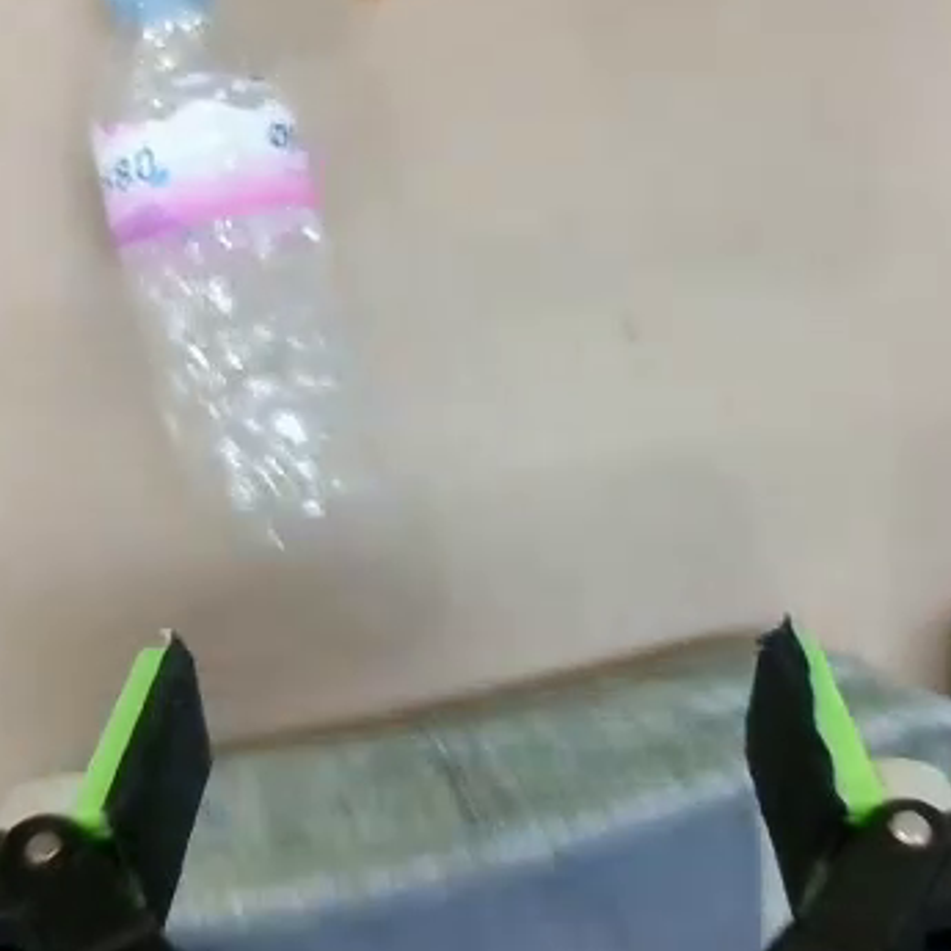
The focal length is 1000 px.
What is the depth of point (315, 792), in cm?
25.3
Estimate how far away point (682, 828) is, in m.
0.310
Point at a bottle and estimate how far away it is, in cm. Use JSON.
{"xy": [202, 166], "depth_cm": 24.7}
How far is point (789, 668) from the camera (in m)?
0.127
